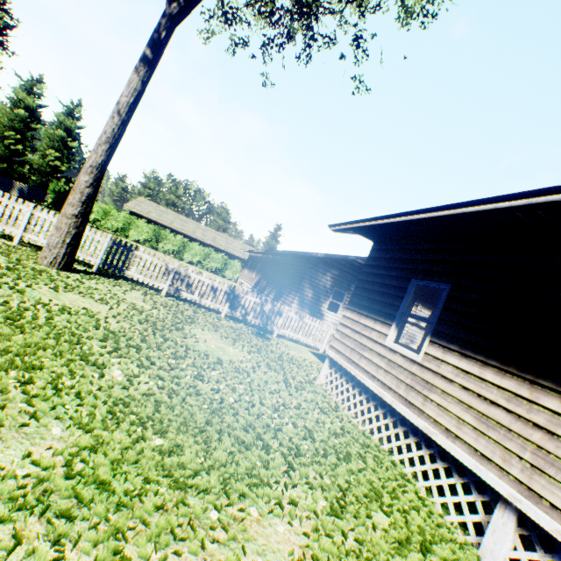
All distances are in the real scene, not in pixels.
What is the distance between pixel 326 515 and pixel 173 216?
41846 millimetres

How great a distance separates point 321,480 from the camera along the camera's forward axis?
3.60 meters

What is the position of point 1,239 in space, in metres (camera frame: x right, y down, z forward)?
(-9.32, -1.36, 9.37)

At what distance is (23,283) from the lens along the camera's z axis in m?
6.09

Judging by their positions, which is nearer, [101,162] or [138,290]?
[101,162]

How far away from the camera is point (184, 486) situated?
270 cm

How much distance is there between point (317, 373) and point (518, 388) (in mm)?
5992

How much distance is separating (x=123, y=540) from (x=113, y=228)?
120 ft

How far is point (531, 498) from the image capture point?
3.29 metres

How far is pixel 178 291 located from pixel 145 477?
8958 mm

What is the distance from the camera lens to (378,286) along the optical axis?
7340 mm

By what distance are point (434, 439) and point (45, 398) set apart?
5503mm

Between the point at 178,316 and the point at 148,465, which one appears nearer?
the point at 148,465

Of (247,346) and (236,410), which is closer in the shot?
(236,410)

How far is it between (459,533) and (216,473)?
3.56m

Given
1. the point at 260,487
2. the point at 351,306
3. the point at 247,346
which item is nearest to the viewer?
the point at 260,487

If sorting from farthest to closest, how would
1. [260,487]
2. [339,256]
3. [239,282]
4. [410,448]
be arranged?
[239,282]
[339,256]
[410,448]
[260,487]

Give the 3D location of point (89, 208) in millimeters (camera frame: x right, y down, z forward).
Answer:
(-5799, -2199, 8531)

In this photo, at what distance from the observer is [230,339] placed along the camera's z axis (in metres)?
8.61

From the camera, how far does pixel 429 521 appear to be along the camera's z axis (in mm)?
3740

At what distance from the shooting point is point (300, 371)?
8.62 metres

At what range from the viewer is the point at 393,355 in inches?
236

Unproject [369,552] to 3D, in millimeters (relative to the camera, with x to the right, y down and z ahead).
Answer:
(896, 2740, 2824)
